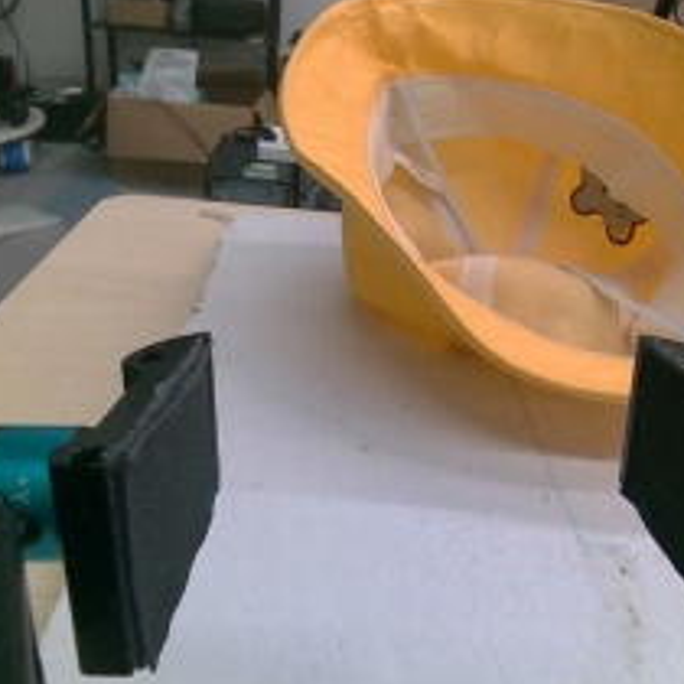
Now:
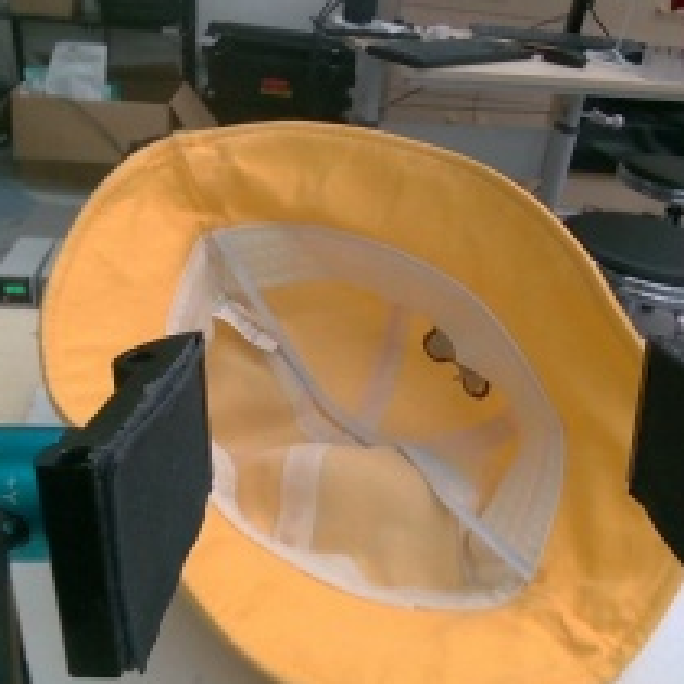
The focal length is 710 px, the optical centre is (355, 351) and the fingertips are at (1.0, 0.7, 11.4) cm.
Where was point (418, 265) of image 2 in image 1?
[579, 106]
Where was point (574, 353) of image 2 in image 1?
out of view
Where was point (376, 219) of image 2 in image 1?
[542, 69]
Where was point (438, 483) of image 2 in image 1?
[600, 285]
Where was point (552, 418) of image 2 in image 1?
out of view
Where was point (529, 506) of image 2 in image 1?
out of view
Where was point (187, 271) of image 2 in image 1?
[376, 110]
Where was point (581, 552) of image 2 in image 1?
out of view
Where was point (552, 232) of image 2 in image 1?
out of view
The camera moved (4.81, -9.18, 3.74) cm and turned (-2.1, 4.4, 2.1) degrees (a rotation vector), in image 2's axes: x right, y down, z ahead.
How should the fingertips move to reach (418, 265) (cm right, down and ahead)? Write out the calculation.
Same point in image 1: (579, 106)
Lens distortion: small
Corrected for the turn = (579, 106) rotated by (2.1, -4.4, -2.1) degrees = (513, 75)
Shift in y = 75 - 265 = -190 px
Pixels from centre = 75 - 351 = -276 px
Depth = (focal length * move down - pixels from centre * move ahead) / shift = (710 * (-9.18) - (-276) * 3.74) / (-190) = (-6517.8 - (-1032.24)) / (-190) = -5485.56 / (-190) = 28.9 cm
Right of the camera = (x - centre x) * depth / focal length = (418 - 355) * 28.9 / 710 = 2.6 cm
Down from the camera = (y - centre y) * depth / focal length = (265 - 351) * 28.9 / 710 = -3.5 cm
Offset = (right, down, depth) - fingertips = (2.6, -3.5, 28.9) - (1.0, 0.7, 11.4) = (1.6, -4.2, 17.5) cm
Between the fingers? no
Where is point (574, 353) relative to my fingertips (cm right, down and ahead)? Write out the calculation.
Same point in image 1: out of view, so can't triangulate
Depth: about 25.1 cm
Right of the camera = (x - centre x) * depth / focal length = (574 - 355) * 25.1 / 710 = 7.7 cm
Down from the camera = (y - centre y) * depth / focal length = (353 - 351) * 25.1 / 710 = 0.1 cm
Offset = (right, down, depth) - fingertips = (7.7, 0.1, 25.1) - (1.0, 0.7, 11.4) = (6.7, -0.6, 13.7) cm
Between the fingers? no
